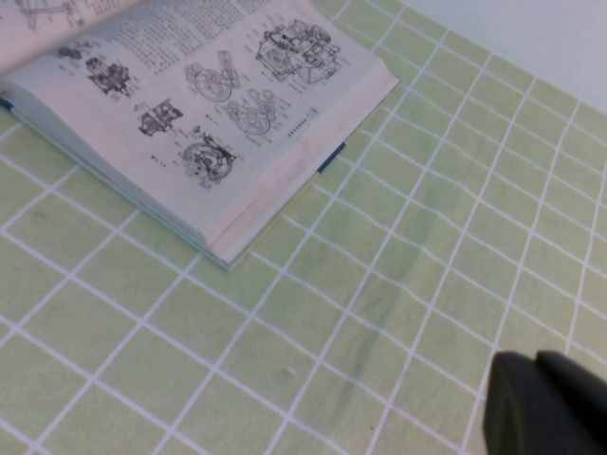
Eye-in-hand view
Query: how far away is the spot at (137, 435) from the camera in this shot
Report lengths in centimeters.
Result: 28.8 cm
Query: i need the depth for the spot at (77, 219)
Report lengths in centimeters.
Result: 34.5 cm
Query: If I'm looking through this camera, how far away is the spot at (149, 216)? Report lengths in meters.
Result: 0.360 m
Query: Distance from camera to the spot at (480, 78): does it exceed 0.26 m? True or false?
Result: true
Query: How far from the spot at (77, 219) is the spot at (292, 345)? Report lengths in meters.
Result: 0.149 m
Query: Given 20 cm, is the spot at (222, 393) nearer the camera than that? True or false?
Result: false
